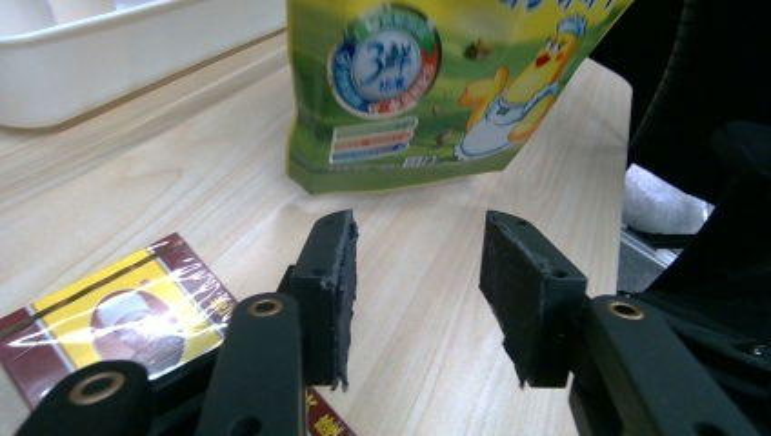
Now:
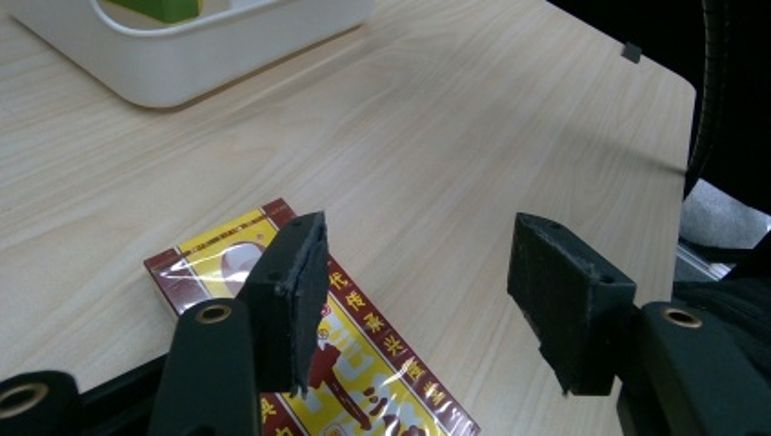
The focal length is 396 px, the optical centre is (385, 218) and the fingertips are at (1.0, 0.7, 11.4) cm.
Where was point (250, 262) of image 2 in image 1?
[131, 314]
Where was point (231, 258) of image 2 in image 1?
[105, 313]
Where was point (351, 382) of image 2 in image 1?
out of view
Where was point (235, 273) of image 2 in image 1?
[110, 329]
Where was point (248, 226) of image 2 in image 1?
[131, 270]
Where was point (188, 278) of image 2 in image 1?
[43, 344]
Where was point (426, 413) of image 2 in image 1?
out of view
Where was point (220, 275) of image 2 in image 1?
[90, 334]
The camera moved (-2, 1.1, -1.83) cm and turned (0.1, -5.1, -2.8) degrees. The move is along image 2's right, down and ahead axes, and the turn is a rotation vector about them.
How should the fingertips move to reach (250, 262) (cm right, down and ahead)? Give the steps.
In image 1: (131, 314)
Lens distortion: small
With the camera's turn undone = (131, 314) rotated by (-0.1, 5.1, 2.8) degrees = (174, 299)
Parallax in x = 174 - 250 = -76 px
Pixels from centre = 174 - 385 = -211 px
Depth = (focal length * move right - pixels from centre * move ahead) / parallax = (396 * (-2) - (-211) * (-1.83)) / (-76) = (-792 - 386.13) / (-76) = -1178.13 / (-76) = 15.5 cm
Right of the camera = (x - centre x) * depth / focal length = (250 - 385) * 15.5 / 396 = -5.3 cm
Down from the camera = (y - centre y) * depth / focal length = (262 - 218) * 15.5 / 396 = 1.7 cm
Offset = (right, down, depth) - fingertips = (-5.3, 1.7, 15.5) - (1.0, 0.7, 11.4) = (-6.3, 1.0, 4.1) cm
Between the fingers? no
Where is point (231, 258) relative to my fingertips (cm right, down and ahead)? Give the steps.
In image 1: (105, 313)
Lens distortion: small
With the camera's turn undone = (105, 313) rotated by (-0.1, 5.1, 2.8) degrees = (151, 296)
Parallax in x = 151 - 231 = -80 px
Pixels from centre = 151 - 385 = -234 px
Depth = (focal length * move right - pixels from centre * move ahead) / parallax = (396 * (-2) - (-234) * (-1.83)) / (-80) = (-792 - 428.22) / (-80) = -1220.22 / (-80) = 15.3 cm
Right of the camera = (x - centre x) * depth / focal length = (231 - 385) * 15.3 / 396 = -6.0 cm
Down from the camera = (y - centre y) * depth / focal length = (258 - 218) * 15.3 / 396 = 1.5 cm
Offset = (right, down, depth) - fingertips = (-6.0, 1.5, 15.3) - (1.0, 0.7, 11.4) = (-7.0, 0.8, 3.9) cm
Between the fingers? no
